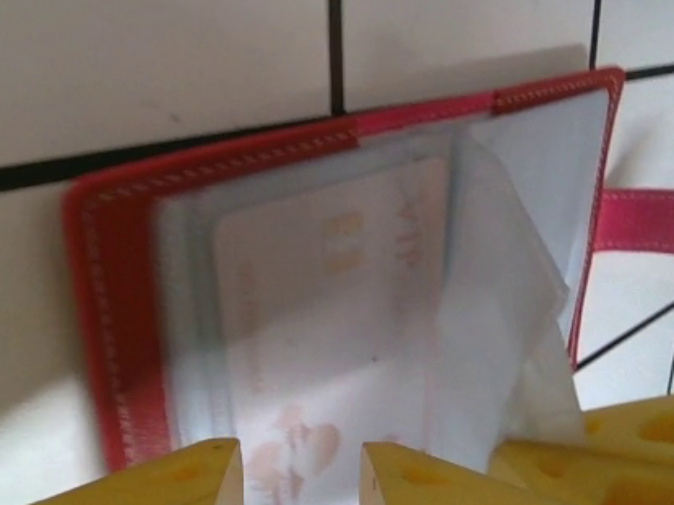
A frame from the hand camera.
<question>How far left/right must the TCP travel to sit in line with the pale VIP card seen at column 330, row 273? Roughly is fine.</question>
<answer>right: 6 mm</answer>
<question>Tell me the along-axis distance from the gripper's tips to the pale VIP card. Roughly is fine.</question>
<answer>roughly 43 mm</answer>
